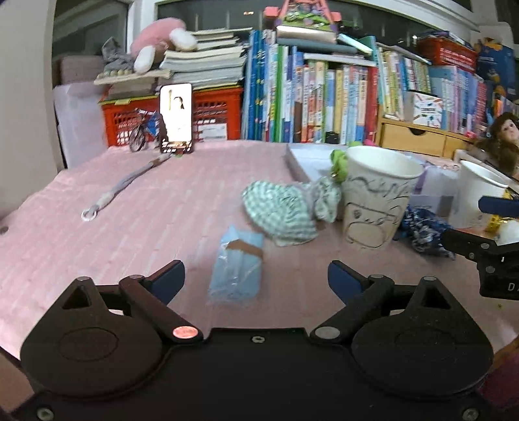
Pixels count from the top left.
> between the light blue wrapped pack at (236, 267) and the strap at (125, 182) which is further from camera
the strap
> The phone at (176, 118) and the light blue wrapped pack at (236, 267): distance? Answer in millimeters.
429 millimeters
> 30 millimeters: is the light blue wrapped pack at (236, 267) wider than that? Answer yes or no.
yes
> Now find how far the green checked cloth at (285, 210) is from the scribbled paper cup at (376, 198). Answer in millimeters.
80 millimeters
